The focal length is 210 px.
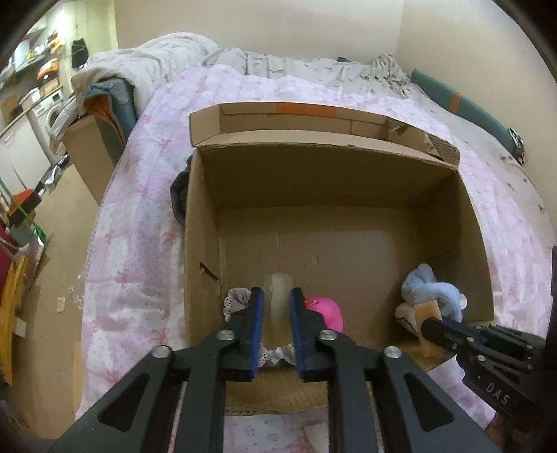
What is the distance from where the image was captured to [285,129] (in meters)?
0.306

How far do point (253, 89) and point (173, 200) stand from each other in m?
0.575

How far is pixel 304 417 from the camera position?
147 millimetres

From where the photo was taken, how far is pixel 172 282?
0.229 metres

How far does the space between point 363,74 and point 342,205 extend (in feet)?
4.253

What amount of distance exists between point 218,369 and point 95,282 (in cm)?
29.3

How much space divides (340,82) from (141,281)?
1.075 m

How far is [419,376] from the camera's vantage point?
47 mm

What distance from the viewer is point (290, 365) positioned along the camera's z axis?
0.184 meters

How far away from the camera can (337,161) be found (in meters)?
0.175

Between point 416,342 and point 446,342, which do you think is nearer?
point 446,342

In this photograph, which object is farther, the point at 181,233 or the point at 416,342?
the point at 181,233

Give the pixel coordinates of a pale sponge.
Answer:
[279,297]

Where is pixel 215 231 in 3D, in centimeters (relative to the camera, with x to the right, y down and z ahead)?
(-6.2, -0.6, 21.3)

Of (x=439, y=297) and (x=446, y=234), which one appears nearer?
(x=439, y=297)

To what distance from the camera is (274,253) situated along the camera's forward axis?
231mm

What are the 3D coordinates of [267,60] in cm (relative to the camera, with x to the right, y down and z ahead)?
(-4.2, -83.6, 76.3)

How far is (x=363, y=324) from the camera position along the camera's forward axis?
0.206 meters
